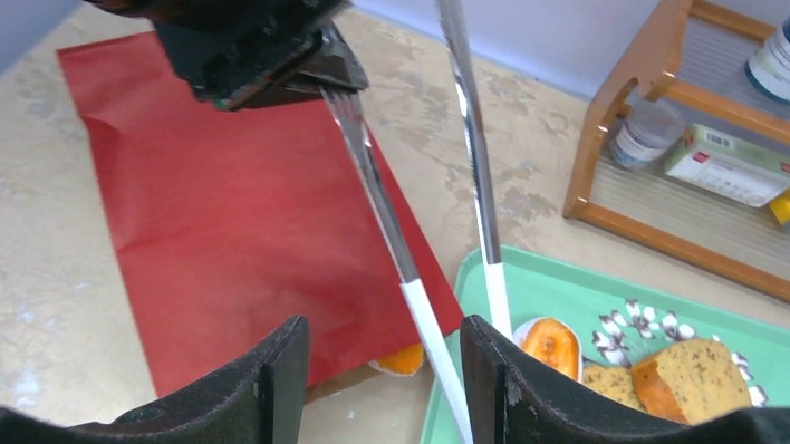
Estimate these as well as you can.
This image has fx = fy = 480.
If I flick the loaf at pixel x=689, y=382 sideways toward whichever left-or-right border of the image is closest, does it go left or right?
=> right
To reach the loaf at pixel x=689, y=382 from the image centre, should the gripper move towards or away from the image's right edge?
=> towards
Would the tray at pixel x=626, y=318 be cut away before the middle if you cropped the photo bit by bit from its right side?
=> yes
